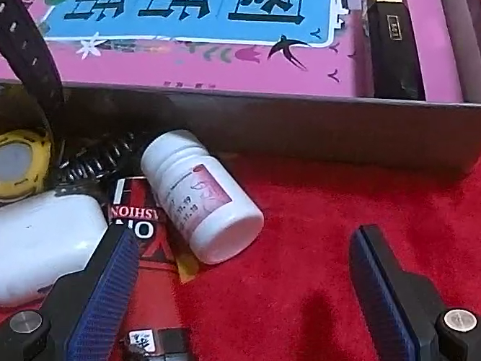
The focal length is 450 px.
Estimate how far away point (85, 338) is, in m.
0.07
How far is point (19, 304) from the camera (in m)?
0.14
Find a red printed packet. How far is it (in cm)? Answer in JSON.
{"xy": [148, 215], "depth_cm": 16.4}
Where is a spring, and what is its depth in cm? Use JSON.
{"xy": [97, 161], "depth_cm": 17.0}
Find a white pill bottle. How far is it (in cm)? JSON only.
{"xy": [202, 201], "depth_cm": 14.7}
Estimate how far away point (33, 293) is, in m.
0.14
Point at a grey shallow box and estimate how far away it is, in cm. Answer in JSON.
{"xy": [328, 136], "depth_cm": 16.1}
